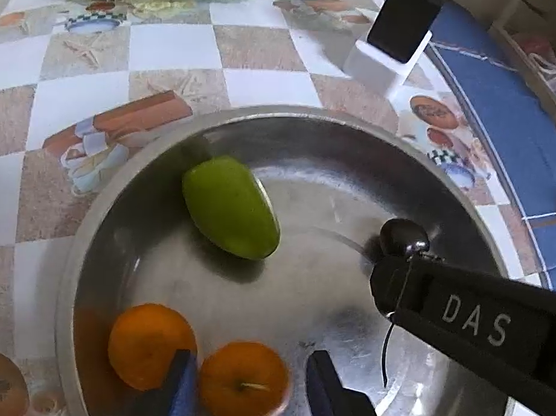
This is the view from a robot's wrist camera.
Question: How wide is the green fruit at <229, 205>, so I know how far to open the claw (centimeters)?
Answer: That'd be about 3.6 centimeters.

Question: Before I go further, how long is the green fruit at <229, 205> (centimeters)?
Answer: I'd guess 5.1 centimeters.

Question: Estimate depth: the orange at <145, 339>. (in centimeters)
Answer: The orange at <145, 339> sits about 13.9 centimeters away.

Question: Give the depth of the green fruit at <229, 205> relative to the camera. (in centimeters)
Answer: 16.8 centimeters, roughly.

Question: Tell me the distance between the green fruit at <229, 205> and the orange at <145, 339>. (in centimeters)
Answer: About 7.0 centimeters.

